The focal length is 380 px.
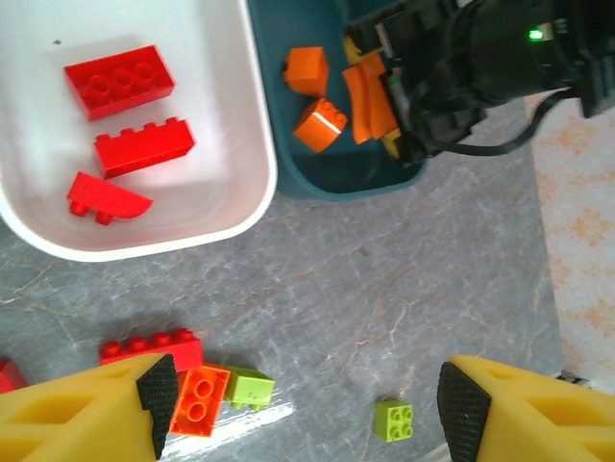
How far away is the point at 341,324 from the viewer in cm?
36.6

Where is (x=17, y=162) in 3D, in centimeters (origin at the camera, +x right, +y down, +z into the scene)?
(-18.2, -4.4, 23.9)

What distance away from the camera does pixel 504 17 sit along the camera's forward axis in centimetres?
18.1

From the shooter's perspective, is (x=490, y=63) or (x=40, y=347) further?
(x=40, y=347)

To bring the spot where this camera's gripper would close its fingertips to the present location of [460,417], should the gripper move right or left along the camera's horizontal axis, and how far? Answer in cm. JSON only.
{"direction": "right", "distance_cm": 3.3}

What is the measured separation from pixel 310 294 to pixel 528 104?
48.4 cm

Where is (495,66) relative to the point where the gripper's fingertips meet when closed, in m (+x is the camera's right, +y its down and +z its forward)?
(0.098, -0.119, 0.099)

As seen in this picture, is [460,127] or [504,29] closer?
[504,29]

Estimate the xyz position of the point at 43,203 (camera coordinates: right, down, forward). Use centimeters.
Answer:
(-16.9, -1.8, 24.5)

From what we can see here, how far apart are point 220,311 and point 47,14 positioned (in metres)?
0.245

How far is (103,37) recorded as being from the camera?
0.903 ft

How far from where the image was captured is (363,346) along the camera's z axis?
37.7 centimetres

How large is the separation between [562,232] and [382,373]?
1.372ft

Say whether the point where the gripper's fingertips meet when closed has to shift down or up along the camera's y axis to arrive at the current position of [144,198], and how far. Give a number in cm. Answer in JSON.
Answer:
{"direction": "up", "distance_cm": 5.7}

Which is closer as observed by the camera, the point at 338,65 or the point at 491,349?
the point at 338,65

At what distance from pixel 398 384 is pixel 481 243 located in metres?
0.217

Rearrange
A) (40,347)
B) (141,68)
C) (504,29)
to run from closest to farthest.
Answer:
(504,29) → (40,347) → (141,68)

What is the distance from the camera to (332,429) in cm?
35.1

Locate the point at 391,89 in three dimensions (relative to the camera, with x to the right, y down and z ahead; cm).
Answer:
(6.2, -10.0, 26.4)

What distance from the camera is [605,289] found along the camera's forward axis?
1.821 feet

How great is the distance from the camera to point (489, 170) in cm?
51.2

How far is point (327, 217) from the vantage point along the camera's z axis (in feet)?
1.206

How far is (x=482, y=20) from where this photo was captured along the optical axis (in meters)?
0.193

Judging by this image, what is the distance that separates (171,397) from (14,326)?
21.1cm

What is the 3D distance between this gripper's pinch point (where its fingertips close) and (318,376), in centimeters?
27.3

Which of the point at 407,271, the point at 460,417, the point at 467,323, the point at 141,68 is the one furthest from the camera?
the point at 467,323

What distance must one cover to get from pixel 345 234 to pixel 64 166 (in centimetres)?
24.2
